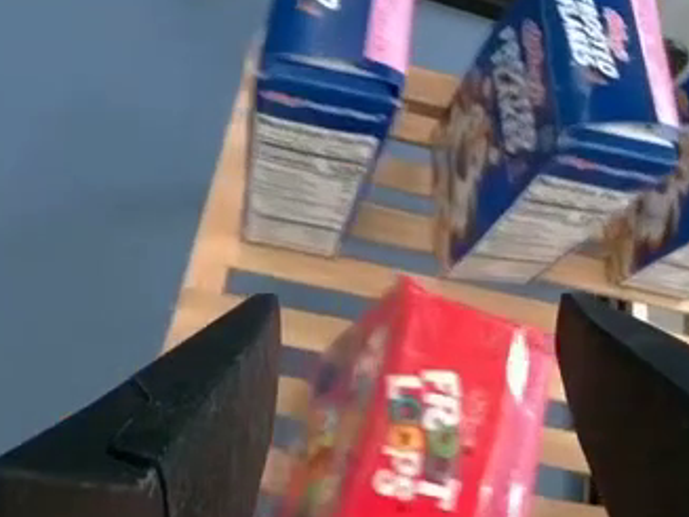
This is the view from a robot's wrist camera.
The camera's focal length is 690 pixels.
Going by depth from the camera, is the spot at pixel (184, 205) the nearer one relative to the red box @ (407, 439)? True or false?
false
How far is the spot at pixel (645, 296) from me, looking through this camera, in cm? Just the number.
31.9
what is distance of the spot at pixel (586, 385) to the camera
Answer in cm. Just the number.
9.6
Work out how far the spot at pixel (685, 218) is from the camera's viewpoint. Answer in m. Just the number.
0.269
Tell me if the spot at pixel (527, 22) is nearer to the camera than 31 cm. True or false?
true
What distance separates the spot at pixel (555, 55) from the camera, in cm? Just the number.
20.3
